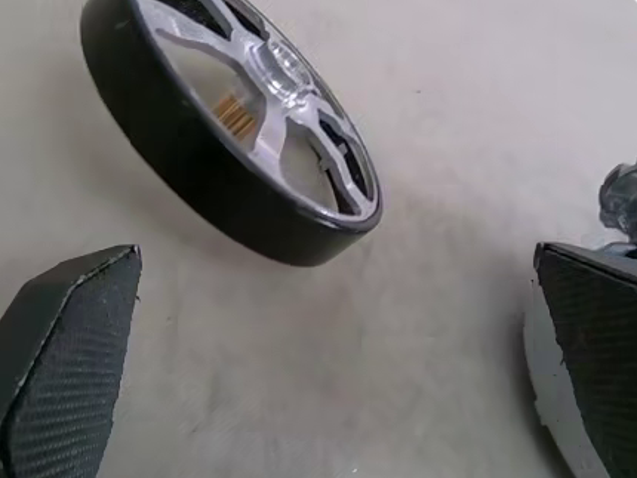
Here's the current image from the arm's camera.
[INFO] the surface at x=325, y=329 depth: 0.14 meters.
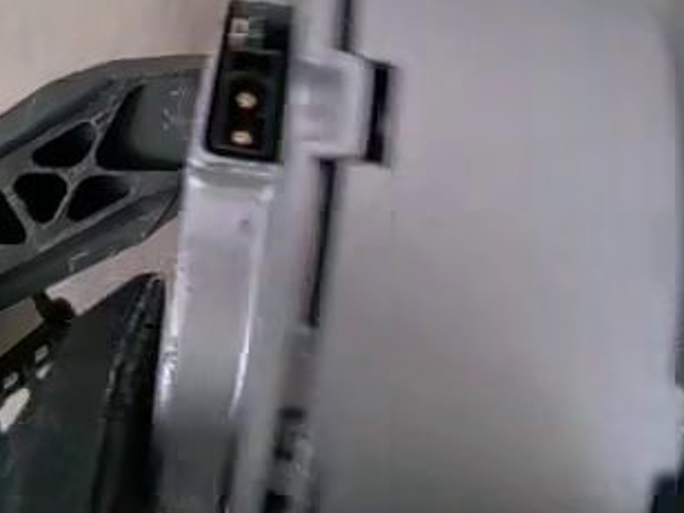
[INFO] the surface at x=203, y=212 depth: 0.07 meters.
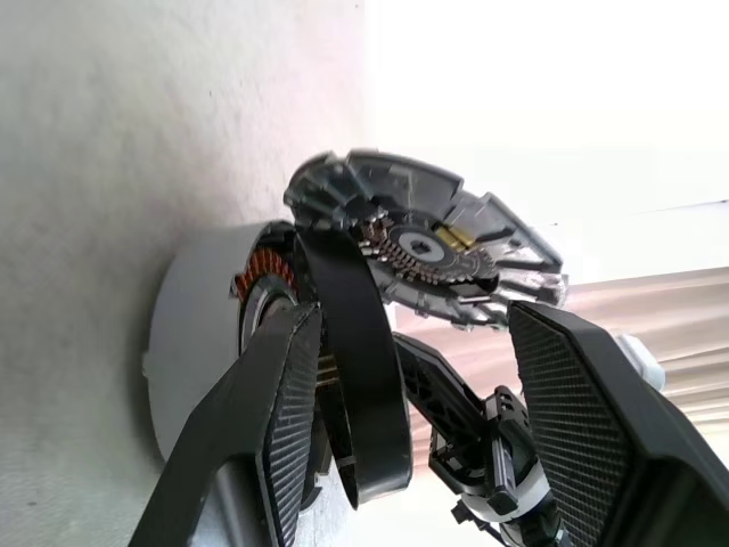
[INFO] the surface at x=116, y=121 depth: 0.11 meters.
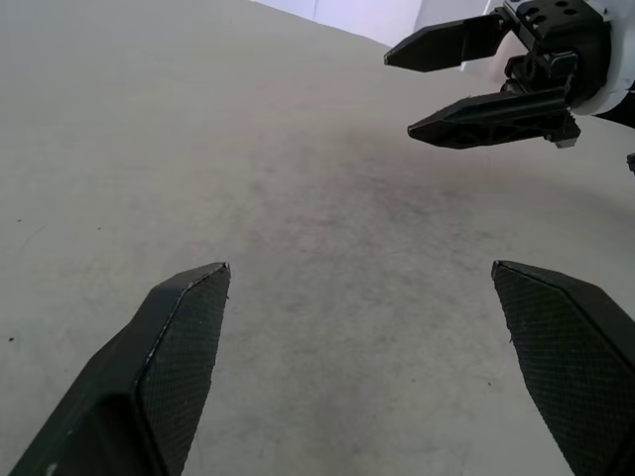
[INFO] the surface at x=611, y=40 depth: 0.19 meters.
